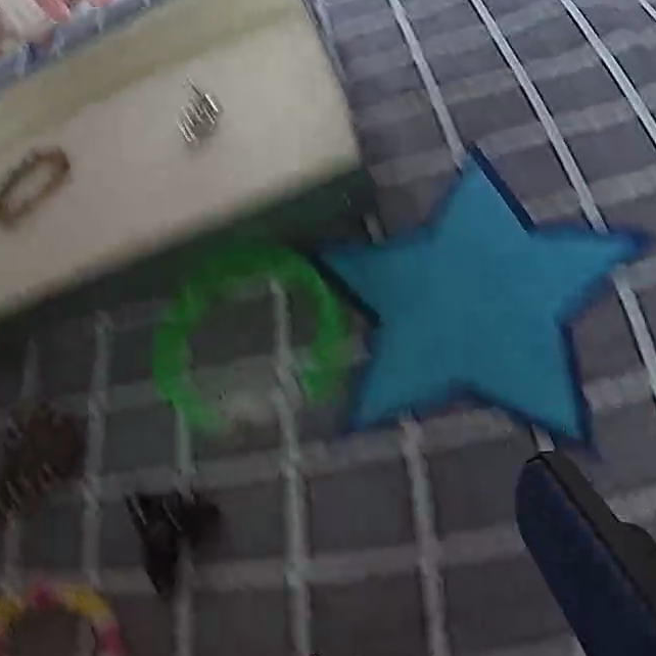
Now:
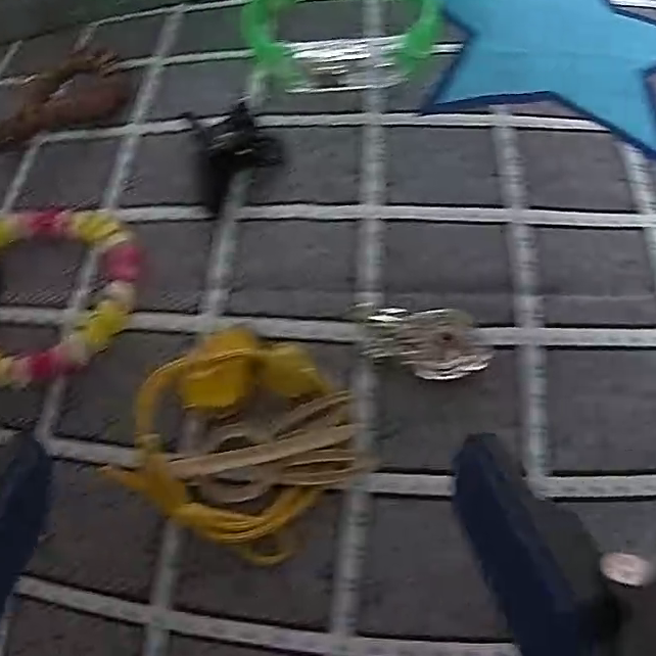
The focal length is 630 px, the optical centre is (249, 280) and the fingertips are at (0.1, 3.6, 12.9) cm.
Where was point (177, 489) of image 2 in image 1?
out of view
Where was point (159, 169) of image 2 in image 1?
[121, 533]
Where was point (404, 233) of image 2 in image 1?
[328, 593]
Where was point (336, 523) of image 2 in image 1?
out of view
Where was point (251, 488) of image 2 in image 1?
out of view
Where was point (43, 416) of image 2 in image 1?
out of view
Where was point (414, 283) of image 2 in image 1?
[341, 635]
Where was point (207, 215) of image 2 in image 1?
[166, 586]
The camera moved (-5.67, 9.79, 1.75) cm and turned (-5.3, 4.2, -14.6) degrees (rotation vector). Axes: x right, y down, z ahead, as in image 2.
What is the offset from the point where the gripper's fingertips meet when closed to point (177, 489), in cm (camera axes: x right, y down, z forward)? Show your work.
In image 1: out of view, so can't triangulate
Depth by eye ≈ 14.2 cm
Right of the camera ≈ -1.7 cm
Down from the camera ≈ 4.9 cm
From the fingertips = (right, down, depth) − fingertips = (-1.7, 4.9, 14.2) − (0.1, 3.6, 12.9) = (-1.8, 1.3, 1.3) cm
Would closing now pinch that exact spot? maybe
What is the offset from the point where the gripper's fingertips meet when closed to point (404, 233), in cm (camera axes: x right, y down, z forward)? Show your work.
In image 1: (328, 593)
Lens distortion: too large to triangulate
Depth by eye ≈ 17.6 cm
Right of the camera = (x − centre x) × depth ÷ focal length = (404 − 249) × 17.6 ÷ 630 = 4.3 cm
Down from the camera = (y − centre y) × depth ÷ focal length = (233 − 280) × 17.6 ÷ 630 = -1.3 cm
From the fingertips = (right, down, depth) − fingertips = (4.3, -1.3, 17.6) − (0.1, 3.6, 12.9) = (4.2, -4.9, 4.7) cm
Would closing now pinch that exact spot? no
